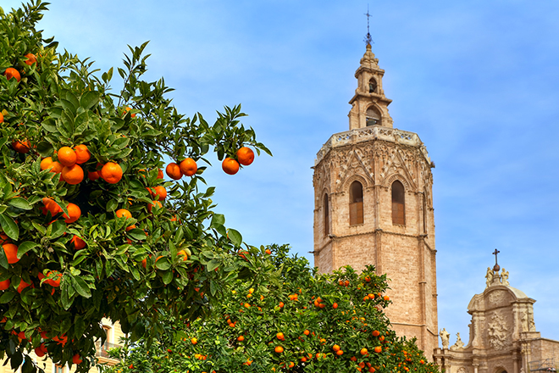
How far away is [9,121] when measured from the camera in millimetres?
5273

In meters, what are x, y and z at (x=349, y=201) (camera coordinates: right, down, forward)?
(5.68, 1.20, 51.09)

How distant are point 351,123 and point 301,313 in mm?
42109

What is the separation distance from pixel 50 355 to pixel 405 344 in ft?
117

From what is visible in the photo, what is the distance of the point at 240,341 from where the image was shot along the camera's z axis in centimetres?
1377

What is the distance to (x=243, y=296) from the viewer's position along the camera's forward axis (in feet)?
47.4

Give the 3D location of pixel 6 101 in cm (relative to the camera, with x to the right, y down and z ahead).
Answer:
(-233, -73, 536)

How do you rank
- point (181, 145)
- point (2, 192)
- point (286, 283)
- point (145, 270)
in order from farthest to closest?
point (286, 283)
point (181, 145)
point (145, 270)
point (2, 192)

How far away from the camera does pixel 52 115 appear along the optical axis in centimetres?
455

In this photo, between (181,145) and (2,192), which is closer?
(2,192)

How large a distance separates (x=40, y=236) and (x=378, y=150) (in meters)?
47.2

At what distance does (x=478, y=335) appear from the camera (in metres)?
50.6

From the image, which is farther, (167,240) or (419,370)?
(419,370)

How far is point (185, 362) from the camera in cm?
1184

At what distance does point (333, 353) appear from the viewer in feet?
47.0

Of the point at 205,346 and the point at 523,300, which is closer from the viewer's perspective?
the point at 205,346

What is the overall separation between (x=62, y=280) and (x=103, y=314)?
97cm

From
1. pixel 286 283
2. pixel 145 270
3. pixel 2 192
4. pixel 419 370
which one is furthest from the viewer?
pixel 419 370

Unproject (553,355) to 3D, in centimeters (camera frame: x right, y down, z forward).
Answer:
(2002, 1235, 4594)

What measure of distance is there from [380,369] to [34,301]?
36.4 ft

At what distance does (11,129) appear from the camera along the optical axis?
5.00m

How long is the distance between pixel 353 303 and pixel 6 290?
45.2ft

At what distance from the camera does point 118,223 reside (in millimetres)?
4602
